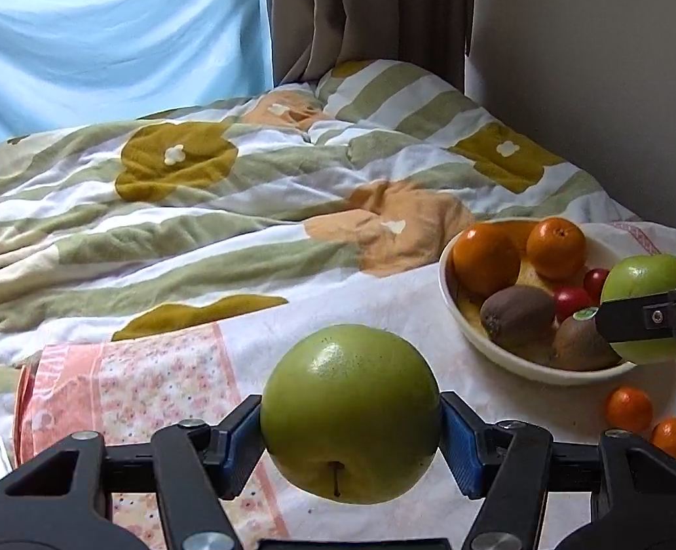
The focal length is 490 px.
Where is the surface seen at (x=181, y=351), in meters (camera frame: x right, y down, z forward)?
(-0.128, 0.061, 0.381)

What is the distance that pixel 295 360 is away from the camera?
13.0 centimetres

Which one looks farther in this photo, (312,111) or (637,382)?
(312,111)

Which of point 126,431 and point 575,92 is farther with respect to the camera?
point 575,92

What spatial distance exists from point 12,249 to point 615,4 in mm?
1378

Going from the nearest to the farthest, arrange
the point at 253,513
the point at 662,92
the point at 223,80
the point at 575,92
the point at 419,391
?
1. the point at 419,391
2. the point at 253,513
3. the point at 662,92
4. the point at 575,92
5. the point at 223,80

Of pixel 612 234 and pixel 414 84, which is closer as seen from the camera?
pixel 612 234

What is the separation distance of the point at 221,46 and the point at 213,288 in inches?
39.80

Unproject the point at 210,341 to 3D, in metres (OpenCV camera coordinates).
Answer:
(-0.105, 0.054, 0.389)

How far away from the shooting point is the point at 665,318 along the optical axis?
141mm

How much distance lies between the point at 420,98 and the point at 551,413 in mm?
965

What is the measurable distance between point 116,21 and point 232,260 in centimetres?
100.1

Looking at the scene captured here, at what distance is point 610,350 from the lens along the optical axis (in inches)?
12.68

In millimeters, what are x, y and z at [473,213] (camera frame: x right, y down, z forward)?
(235, -108, 827)

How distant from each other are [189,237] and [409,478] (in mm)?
734

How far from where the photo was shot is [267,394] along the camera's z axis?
0.425 ft

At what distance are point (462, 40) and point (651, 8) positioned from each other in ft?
2.245

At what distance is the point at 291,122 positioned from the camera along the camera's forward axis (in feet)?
3.666

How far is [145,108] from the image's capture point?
137.1cm

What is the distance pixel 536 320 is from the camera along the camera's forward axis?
1.158ft

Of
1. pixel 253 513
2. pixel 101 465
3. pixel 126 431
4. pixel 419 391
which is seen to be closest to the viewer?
pixel 101 465

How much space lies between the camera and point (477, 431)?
0.105 metres

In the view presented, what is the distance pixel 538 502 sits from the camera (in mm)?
69
